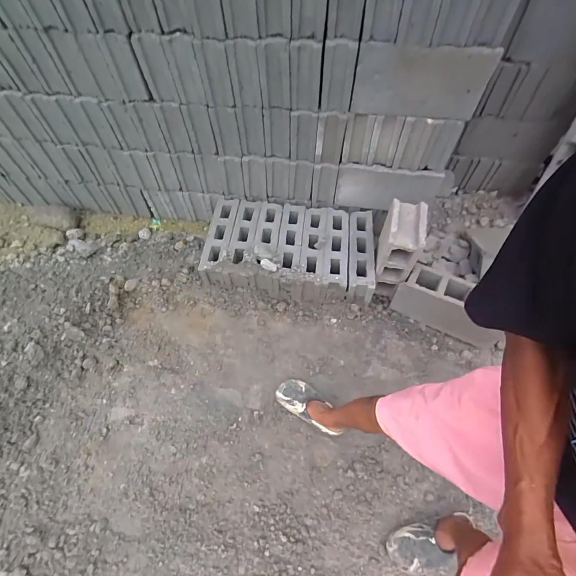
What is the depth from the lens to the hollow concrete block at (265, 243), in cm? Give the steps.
Edge pixels: (272, 203), (271, 296)
Real size across the line of sight ≈ 39.9 cm
Size in the image = √((272 − 271)² + (296 − 203)²) = 93 px
Focal length ≈ 340 px
Depth = focal length × real size ÷ size in the image = 340 × 39.9 ÷ 93 = 145.9 cm
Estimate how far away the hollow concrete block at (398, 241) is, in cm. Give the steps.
Edge pixels: (404, 202), (390, 296)
Real size across the line of sight ≈ 37.4 cm
Size in the image = √((404 − 390)² + (296 − 202)²) = 95 px
Depth = focal length × real size ÷ size in the image = 340 × 37.4 ÷ 95 = 133.9 cm
